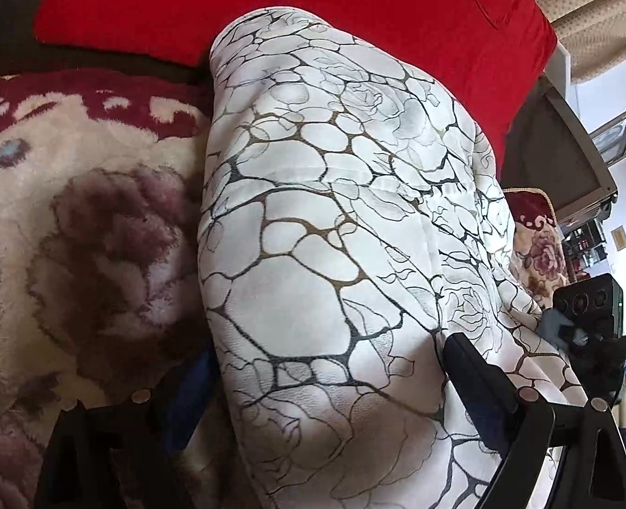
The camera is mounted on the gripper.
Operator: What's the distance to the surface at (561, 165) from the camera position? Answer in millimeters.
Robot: 634 millimeters
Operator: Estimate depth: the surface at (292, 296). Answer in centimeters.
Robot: 9.4 centimeters
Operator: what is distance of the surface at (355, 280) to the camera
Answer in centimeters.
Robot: 10.2 centimeters
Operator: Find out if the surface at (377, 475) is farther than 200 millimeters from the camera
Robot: nope
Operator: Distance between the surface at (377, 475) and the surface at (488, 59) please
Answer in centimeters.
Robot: 58.1 centimeters
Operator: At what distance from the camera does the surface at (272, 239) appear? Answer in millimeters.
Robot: 100 millimeters
